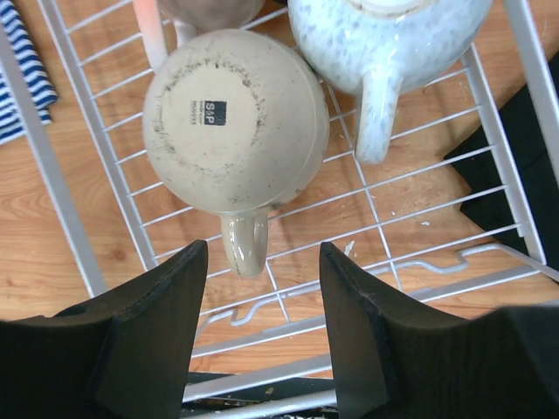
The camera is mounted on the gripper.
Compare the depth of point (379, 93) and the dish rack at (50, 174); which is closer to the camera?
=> point (379, 93)
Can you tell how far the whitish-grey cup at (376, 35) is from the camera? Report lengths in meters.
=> approximately 0.141 meters
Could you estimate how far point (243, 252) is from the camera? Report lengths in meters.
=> approximately 0.185 meters
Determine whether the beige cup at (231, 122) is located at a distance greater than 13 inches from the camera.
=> no
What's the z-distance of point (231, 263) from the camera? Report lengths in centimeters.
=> approximately 19.1 centimeters
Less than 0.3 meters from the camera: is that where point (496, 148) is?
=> yes
